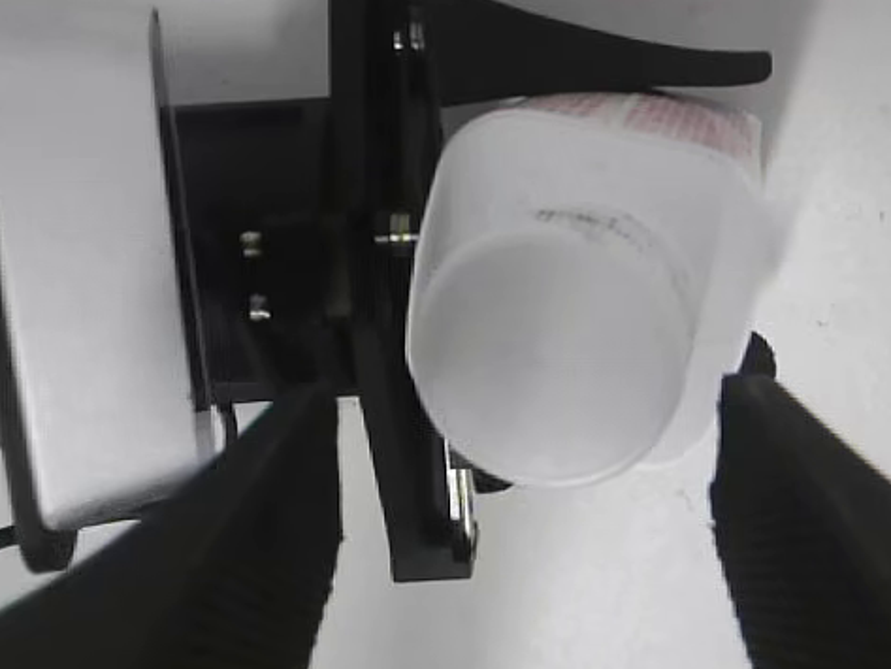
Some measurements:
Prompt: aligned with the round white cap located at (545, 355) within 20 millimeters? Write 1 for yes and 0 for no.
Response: 1

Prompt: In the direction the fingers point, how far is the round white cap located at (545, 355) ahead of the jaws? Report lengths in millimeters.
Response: around 8 millimeters

